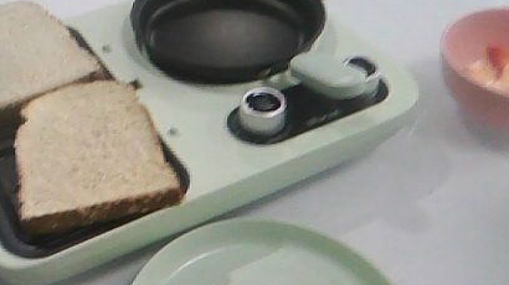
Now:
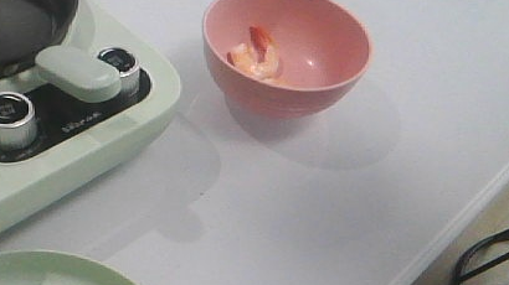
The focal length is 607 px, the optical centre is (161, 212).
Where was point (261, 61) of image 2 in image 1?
[498, 78]
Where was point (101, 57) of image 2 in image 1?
[346, 63]
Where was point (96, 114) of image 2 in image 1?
[336, 112]
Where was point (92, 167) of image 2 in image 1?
[329, 157]
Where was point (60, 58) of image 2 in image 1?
[311, 62]
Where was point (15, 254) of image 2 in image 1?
[258, 222]
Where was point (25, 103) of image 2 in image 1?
[279, 98]
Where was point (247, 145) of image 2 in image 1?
[478, 154]
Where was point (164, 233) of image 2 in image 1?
[389, 223]
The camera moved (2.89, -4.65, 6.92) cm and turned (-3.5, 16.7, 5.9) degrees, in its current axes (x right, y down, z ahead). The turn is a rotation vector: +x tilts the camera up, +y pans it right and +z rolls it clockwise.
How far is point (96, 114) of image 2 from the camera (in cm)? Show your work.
Match in image 1: (336, 112)
Lens distortion: small
With the camera's turn undone = (336, 112) rotated by (3.5, -16.7, -5.9) degrees = (143, 70)
Shift in x = 143 - 96 = 47 px
Pixels from centre = 143 - 161 = -18 px
Depth = (focal length × move right - pixels from centre × move ahead) / shift = (607 × 2.89 - (-18) × 6.92) / 47 = (1754.23 - (-124.56)) / 47 = 1878.79 / 47 = 40.0 cm
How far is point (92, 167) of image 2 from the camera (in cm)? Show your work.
Match in image 1: (329, 157)
Lens distortion: small
With the camera's turn undone = (329, 157) rotated by (3.5, -16.7, -5.9) degrees = (141, 114)
Shift in y = 114 - 167 = -53 px
Pixels from centre = 114 - 212 = -98 px
Depth = (focal length × move down - pixels from centre × move ahead) / shift = (607 × (-4.65) - (-98) × 6.92) / (-53) = (-2822.55 - (-678.16)) / (-53) = -2144.39 / (-53) = 40.5 cm
